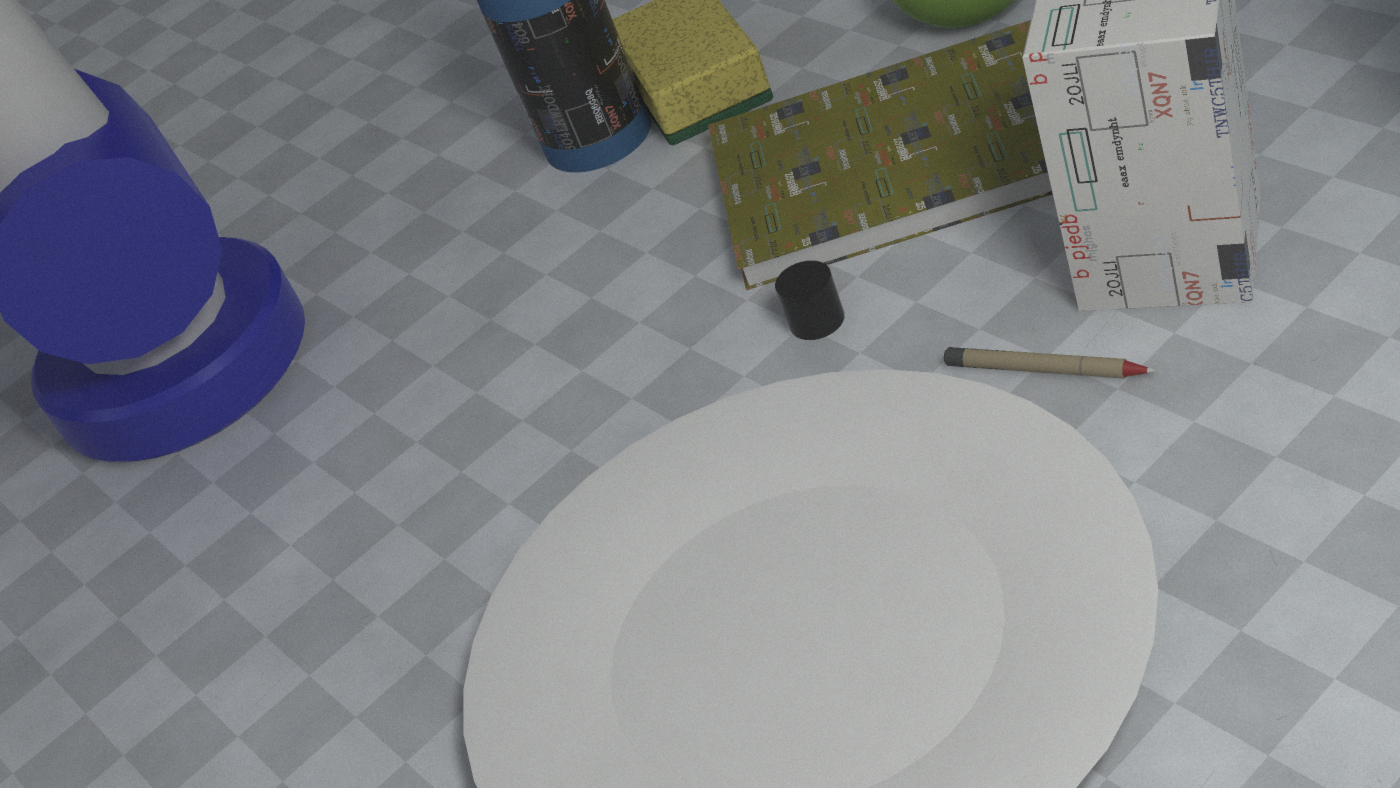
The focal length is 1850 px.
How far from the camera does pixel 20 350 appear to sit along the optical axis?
1.00 m

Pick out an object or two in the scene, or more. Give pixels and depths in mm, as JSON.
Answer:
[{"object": "sponge", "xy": [692, 64], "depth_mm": 943}, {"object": "pen", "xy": [1043, 363], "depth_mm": 746}]

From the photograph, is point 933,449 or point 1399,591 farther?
point 933,449

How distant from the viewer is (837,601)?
2.267 feet

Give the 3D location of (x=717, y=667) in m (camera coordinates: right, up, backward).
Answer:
(0.006, -0.101, -0.685)

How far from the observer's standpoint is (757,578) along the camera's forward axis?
71.2cm

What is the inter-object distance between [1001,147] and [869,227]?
2.88 inches

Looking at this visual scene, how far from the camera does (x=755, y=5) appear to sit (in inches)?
40.63

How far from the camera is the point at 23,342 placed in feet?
3.31

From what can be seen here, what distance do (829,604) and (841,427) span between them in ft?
0.28

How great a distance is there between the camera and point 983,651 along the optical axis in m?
0.65

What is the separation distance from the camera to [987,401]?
0.73 metres

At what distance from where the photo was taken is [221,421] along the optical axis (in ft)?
2.91

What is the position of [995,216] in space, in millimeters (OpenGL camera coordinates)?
(133, 80, -834)

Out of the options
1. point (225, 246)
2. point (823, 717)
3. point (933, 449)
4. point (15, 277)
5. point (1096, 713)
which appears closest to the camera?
point (1096, 713)

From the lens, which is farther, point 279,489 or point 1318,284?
point 279,489

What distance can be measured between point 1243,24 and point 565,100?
331 mm

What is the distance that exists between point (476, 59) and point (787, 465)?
0.44m
